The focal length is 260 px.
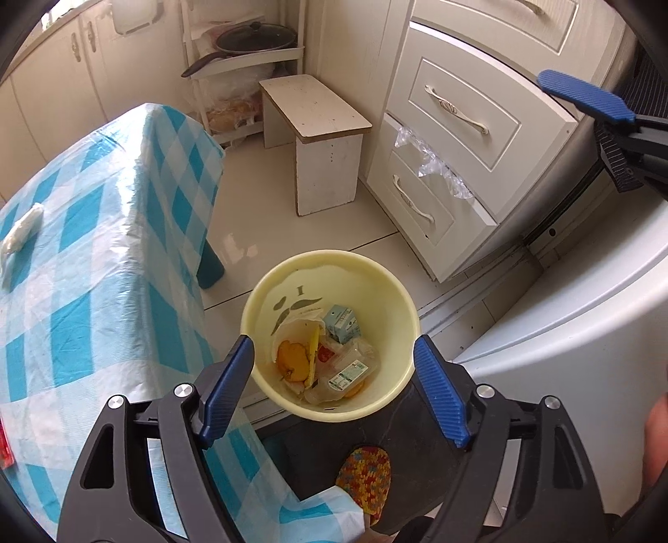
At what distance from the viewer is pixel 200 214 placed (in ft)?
1.317

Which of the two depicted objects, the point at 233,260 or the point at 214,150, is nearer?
the point at 214,150

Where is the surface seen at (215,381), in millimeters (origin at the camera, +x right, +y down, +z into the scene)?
(-40, 38, 76)

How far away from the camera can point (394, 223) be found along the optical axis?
2.112 ft

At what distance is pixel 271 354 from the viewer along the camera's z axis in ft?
1.352

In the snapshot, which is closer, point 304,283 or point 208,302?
point 304,283

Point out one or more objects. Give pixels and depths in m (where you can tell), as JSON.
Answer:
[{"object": "small blue-white carton", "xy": [343, 324], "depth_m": 0.432}, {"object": "label", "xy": [349, 372], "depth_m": 0.403}, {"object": "desk", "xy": [84, 259]}, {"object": "yellow-orange peel", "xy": [294, 355], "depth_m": 0.449}]

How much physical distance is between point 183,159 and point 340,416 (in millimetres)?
418

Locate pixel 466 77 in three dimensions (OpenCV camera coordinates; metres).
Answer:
(0.200, -0.289, 0.262)

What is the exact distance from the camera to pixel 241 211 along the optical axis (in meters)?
0.673

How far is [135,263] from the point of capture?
0.427ft

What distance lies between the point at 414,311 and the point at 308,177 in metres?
0.420

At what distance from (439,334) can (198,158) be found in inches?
25.31

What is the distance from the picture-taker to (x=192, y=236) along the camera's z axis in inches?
14.55

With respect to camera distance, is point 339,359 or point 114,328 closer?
point 114,328

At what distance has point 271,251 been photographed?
0.626m

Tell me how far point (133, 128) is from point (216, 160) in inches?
10.87

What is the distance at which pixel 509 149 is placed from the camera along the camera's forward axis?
0.266 m
